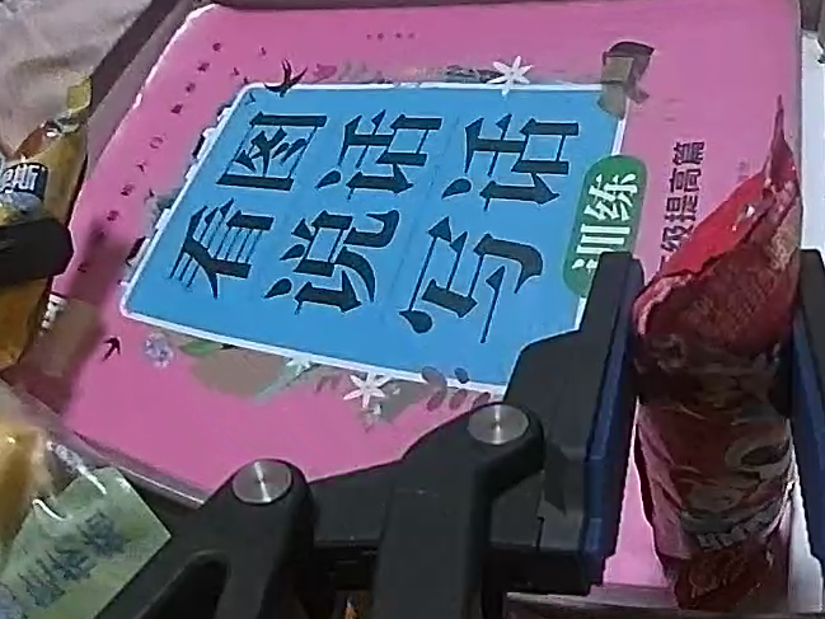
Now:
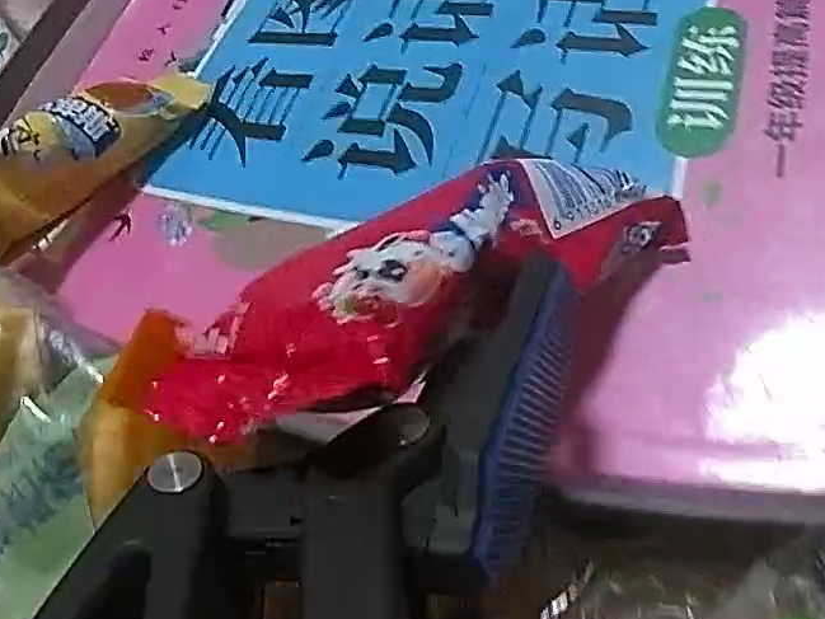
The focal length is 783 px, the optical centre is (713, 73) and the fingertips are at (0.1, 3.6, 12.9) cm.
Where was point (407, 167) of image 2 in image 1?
[352, 305]
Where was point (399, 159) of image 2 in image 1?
[346, 298]
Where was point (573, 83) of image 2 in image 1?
[494, 229]
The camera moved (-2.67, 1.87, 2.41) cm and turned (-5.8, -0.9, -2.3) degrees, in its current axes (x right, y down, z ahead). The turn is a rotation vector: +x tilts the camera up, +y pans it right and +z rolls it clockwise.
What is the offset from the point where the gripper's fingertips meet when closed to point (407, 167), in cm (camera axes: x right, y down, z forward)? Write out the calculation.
In image 1: (352, 305)
Lens distortion: too large to triangulate
Estimated depth: about 18.8 cm
Right of the camera: about -7.8 cm
Down from the camera: about 2.4 cm
Offset = (right, down, depth) - fingertips = (-7.8, 2.4, 18.8) - (0.1, 3.6, 12.9) = (-7.9, -1.2, 5.9) cm
Is that point where the fingertips would close? no
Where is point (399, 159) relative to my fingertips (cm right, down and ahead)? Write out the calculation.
In image 1: (346, 298)
Lens distortion: too large to triangulate
Estimated depth: about 19.0 cm
Right of the camera: about -8.1 cm
Down from the camera: about 2.2 cm
Offset = (right, down, depth) - fingertips = (-8.1, 2.2, 19.0) - (0.1, 3.6, 12.9) = (-8.2, -1.4, 6.1) cm
Is that point where the fingertips would close? no
